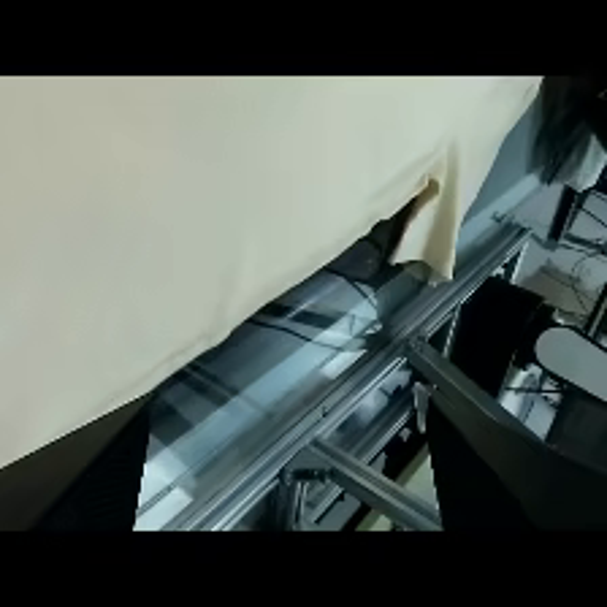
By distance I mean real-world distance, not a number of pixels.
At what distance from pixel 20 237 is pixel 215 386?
0.216 metres

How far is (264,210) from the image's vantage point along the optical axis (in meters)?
0.348

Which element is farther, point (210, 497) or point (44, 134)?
point (210, 497)

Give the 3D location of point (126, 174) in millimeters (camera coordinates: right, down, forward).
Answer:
(-64, -57, 264)

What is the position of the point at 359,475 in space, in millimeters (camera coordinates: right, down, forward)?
(60, 129, 518)

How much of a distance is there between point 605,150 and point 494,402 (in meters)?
0.462

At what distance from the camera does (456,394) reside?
605 millimetres

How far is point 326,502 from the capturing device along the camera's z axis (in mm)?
638

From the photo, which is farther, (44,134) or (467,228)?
(467,228)

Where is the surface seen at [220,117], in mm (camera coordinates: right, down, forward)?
(-28, -88, 293)

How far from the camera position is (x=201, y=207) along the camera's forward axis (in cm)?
30.9

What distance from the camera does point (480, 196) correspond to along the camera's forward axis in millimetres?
705

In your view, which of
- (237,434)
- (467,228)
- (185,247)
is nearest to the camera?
(185,247)

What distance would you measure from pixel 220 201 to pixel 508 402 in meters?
0.608

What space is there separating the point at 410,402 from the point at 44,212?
60.8 cm

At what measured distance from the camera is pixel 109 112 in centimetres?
24.5

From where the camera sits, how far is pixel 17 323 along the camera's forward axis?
0.841 feet

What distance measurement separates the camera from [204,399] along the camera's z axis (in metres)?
0.428

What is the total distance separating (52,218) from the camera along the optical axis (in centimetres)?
24.6

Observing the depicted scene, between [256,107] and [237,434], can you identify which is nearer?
[256,107]

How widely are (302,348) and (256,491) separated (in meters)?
0.116

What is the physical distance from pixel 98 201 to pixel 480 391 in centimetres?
45.6

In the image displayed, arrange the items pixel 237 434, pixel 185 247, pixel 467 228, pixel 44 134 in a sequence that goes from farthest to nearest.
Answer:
pixel 467 228 → pixel 237 434 → pixel 185 247 → pixel 44 134
